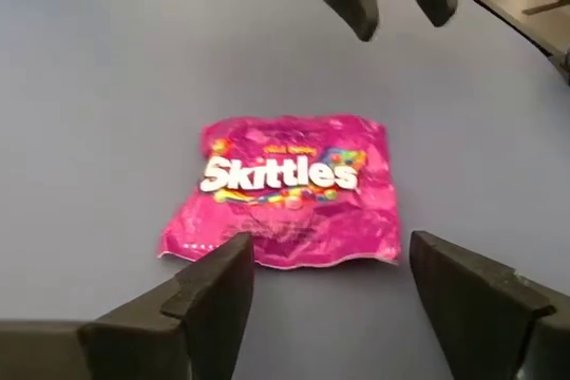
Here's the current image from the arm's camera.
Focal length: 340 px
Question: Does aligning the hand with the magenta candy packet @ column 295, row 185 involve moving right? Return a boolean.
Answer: False

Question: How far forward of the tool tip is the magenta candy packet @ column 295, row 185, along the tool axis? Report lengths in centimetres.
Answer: About 1.9 centimetres

